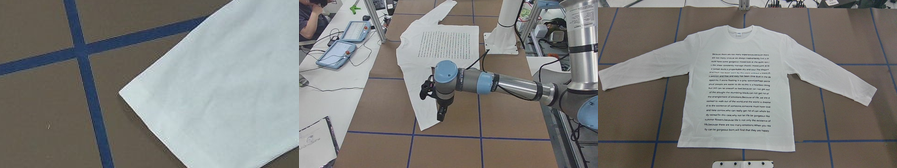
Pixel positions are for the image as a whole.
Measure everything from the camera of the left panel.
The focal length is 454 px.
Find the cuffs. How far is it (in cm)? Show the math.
Position in the image: (182, 140)
Opposite edges: (167, 147), (186, 129)
Apparent span = sqrt((186 - 167)^2 + (147 - 129)^2) = 26 px
Real span ≈ 2.2 cm
Depth = focal length * real span / apparent span = 454 * 2.2 / 26 = 38.4 cm
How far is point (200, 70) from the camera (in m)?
0.399
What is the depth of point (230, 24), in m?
0.401
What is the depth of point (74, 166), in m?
0.396
